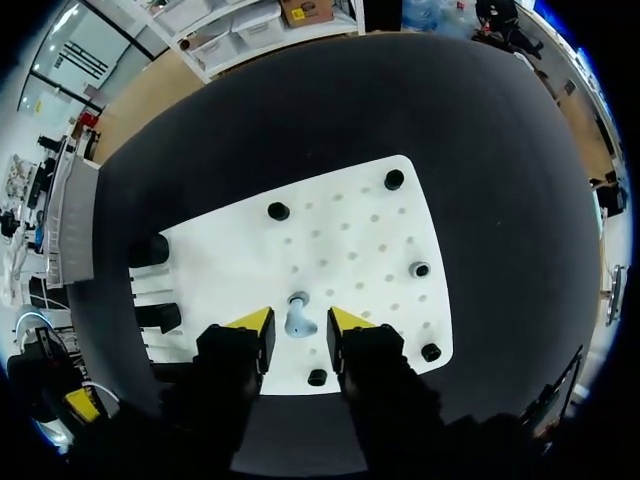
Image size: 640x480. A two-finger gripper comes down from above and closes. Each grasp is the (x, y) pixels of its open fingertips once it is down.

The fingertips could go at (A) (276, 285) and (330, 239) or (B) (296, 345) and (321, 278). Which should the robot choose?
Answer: B

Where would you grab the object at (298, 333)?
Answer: [[282, 326], [323, 293]]

